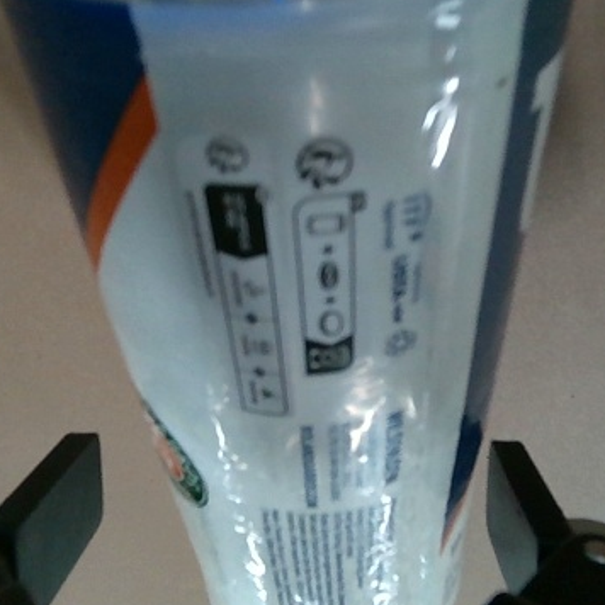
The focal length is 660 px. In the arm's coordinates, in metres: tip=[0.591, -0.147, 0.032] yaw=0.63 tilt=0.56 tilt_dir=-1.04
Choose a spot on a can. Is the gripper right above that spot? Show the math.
Can: pixel (288, 21)
Where the gripper would land: (308, 356)
Gap right in the picture ≈ 0.011 m, ignoring height (the point only appears left of the landing spot because of the viewpoint)
Gap up in the picture ≈ 0.128 m
Picture right, in the arm's axes = (cos(yaw), sin(yaw)) = (cos(0.63), sin(0.63)) = (0.808, 0.589)
Picture up, in the arm's axes = (-sin(yaw), cos(yaw)) = (-0.589, 0.808)
Move = gap right · picture right + gap up · picture up = 0.011 · (0.808, 0.589) + 0.128 · (-0.589, 0.808) = (-0.067, 0.110) m
Target = tip + move = (0.591, -0.147) + (-0.067, 0.110) = (0.524, -0.037) m
Length of the move = √((-0.067)² + 0.110²) = 0.129 m
Lined up (within 0.02 m)? 0.129 ≥ 0.02, so no
